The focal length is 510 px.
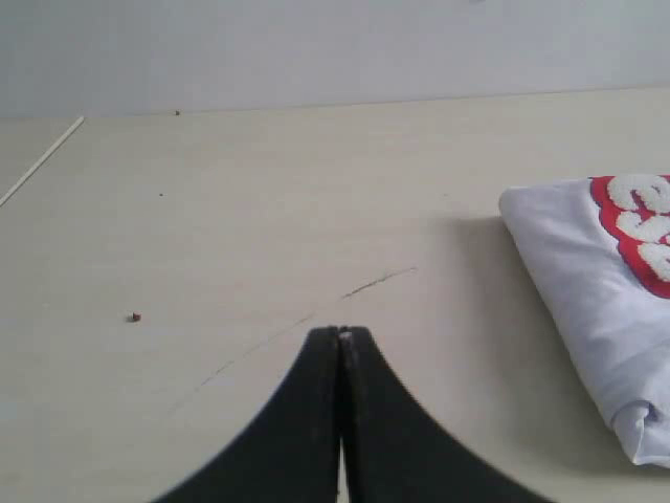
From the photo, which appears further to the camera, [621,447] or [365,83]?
[365,83]

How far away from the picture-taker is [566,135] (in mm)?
564

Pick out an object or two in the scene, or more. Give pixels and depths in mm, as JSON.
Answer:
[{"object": "tiny reddish crumb", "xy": [134, 318], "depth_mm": 380}, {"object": "thin dark scratch", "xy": [377, 281], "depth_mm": 394}]

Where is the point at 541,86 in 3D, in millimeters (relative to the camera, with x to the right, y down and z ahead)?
(266, -181, 662)

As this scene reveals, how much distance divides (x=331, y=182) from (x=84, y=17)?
0.36 metres

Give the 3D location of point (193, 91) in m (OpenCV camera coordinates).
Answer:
(-0.180, -0.176, 0.667)

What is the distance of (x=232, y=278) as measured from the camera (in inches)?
16.09

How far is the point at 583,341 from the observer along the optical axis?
29.2 cm

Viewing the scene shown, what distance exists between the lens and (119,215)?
495 millimetres

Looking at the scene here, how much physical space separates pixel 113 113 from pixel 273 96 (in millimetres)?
215

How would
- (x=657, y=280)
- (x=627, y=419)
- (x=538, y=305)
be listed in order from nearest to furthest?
(x=627, y=419), (x=657, y=280), (x=538, y=305)

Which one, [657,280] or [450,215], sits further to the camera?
[450,215]

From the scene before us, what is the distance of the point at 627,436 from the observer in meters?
0.25

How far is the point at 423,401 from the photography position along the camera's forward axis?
304 millimetres

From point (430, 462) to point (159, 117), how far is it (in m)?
0.69

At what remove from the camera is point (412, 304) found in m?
0.37

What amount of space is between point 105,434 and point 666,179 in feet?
1.35

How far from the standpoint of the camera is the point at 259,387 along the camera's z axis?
1.055 ft
